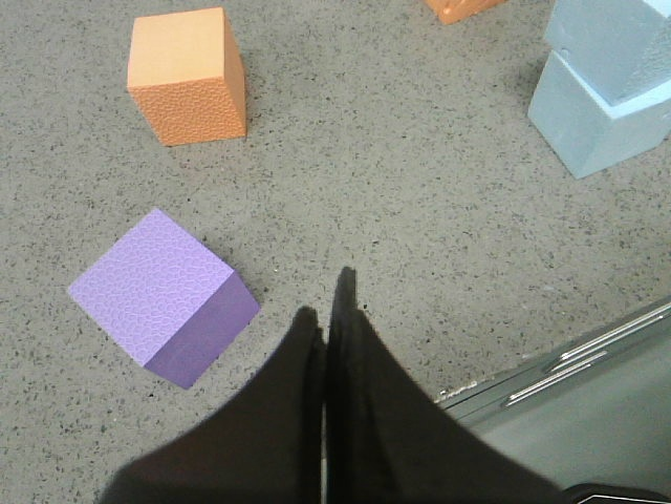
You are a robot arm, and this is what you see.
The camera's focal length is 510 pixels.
Exceeds 100 millimetres in width: the purple cube located at [161, 294]? (yes/no)
Answer: No
What depth does the camera see the purple cube located at [161, 294] at? No need to be exact.
Answer: Roughly 248 millimetres
